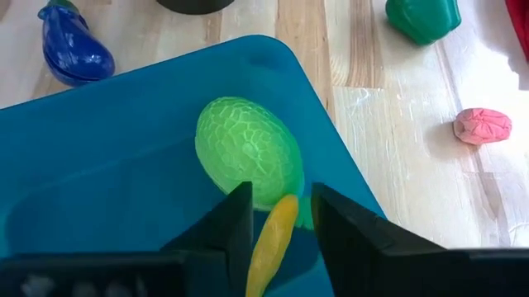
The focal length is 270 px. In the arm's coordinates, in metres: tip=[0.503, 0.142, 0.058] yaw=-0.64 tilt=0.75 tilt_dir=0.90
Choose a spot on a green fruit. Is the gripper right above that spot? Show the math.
Green fruit: pixel (246, 148)
Going straight down, the gripper lands at: (282, 204)
Offset right in the picture ≈ -0.017 m
Offset up in the picture ≈ 0.025 m
Picture right, in the arm's axes = (cos(yaw), sin(yaw)) = (cos(-0.64), sin(-0.64)) = (0.802, -0.597)
Picture up, in the arm's axes = (-sin(yaw), cos(yaw)) = (0.597, 0.802)
Move = offset right × picture right + offset up × picture up = -0.017 × (0.802, -0.597) + 0.025 × (0.597, 0.802) = (0.001, 0.030) m
Goal = tip + move = (0.503, 0.142) + (0.001, 0.030) = (0.504, 0.172) m
Distance to move = √(0.001² + 0.030²) = 0.030 m
Lined up (within 0.02 m)? 0.030 ≥ 0.02, so no
